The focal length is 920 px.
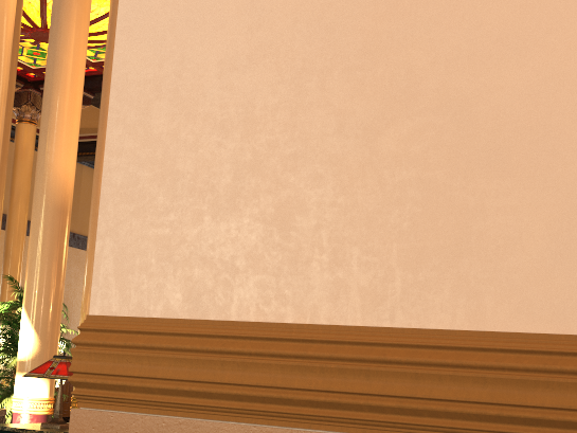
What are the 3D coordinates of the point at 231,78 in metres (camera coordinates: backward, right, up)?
(-1.95, -0.12, 0.28)

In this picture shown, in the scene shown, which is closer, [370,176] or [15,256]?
[370,176]

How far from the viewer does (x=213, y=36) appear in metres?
1.99

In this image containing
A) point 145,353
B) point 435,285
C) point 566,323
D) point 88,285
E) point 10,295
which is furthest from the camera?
point 10,295

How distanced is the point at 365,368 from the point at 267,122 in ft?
1.80

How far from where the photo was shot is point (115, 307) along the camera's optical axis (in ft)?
6.45

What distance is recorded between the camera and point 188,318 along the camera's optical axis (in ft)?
6.17

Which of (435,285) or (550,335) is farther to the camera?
(435,285)

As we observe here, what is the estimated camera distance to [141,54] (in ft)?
6.76

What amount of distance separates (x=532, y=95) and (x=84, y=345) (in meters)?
1.03

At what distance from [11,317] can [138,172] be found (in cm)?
745

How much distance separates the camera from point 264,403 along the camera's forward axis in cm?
175

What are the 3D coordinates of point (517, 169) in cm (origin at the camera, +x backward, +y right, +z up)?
(-165, 40, 8)

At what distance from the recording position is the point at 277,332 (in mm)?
1771

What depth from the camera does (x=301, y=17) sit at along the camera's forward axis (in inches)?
74.9

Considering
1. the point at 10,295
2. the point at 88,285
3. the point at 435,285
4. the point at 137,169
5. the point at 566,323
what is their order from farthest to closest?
the point at 10,295 > the point at 88,285 > the point at 137,169 > the point at 435,285 > the point at 566,323

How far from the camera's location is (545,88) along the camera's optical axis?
1.66 m

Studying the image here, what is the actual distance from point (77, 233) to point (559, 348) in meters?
21.2

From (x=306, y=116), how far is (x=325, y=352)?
470mm

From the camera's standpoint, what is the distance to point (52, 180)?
8380 millimetres

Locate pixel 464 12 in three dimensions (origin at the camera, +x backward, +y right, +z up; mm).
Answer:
(-1751, 318, 369)

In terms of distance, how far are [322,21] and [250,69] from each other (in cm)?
17

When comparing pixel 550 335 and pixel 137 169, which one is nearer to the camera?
pixel 550 335
